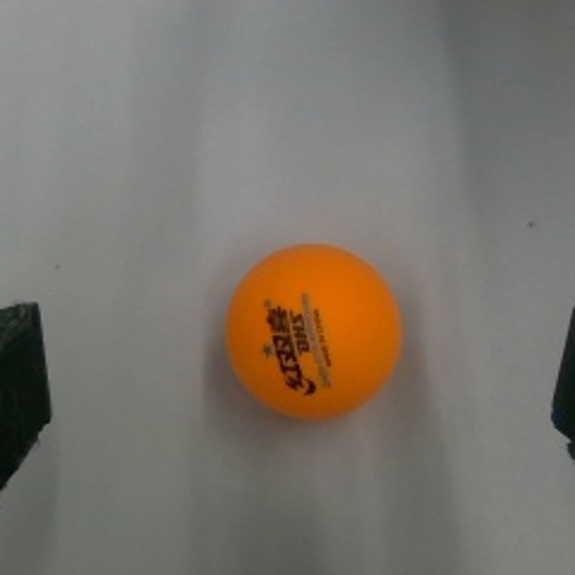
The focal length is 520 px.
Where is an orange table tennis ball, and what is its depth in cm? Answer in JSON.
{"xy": [312, 317], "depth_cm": 10.6}
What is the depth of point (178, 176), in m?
0.163
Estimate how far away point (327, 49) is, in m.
0.165
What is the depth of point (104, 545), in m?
0.141
